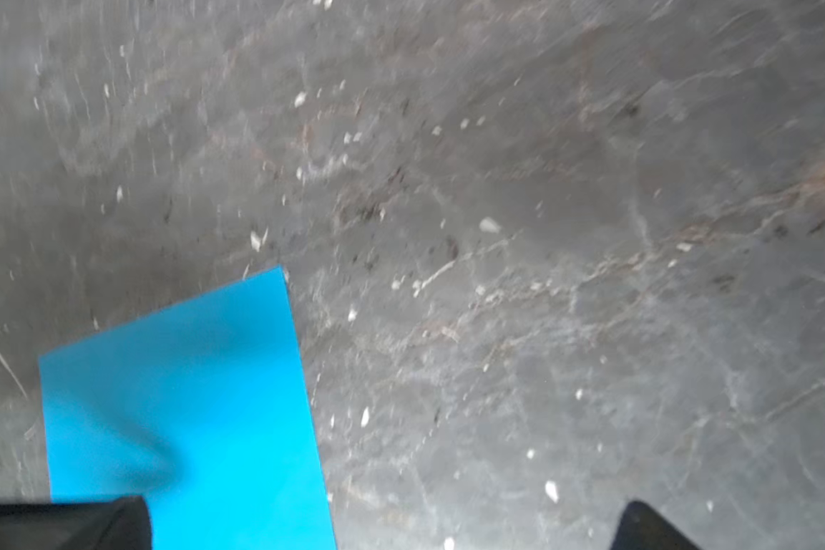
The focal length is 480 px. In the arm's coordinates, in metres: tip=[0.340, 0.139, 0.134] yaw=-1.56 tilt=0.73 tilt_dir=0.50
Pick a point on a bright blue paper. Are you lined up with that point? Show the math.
Bright blue paper: pixel (174, 399)
Spot straight below the gripper: (490, 416)
Offset right in the picture ≈ -0.176 m
Offset up in the picture ≈ 0.001 m
Picture right, in the arm's axes = (cos(yaw), sin(yaw)) = (cos(-1.56), sin(-1.56)) = (0.011, -1.000)
Picture up, in the arm's axes = (-sin(yaw), cos(yaw)) = (1.000, 0.011)
Move = offset right · picture right + offset up · picture up = -0.176 · (0.011, -1.000) + 0.001 · (1.000, 0.011) = (-0.001, 0.176) m
Target = tip + move = (0.340, 0.139) + (-0.001, 0.176) = (0.339, 0.315) m
Distance to move = √((-0.001)² + 0.176²) = 0.176 m
Lined up (within 0.02 m)? 0.176 ≥ 0.02, so no
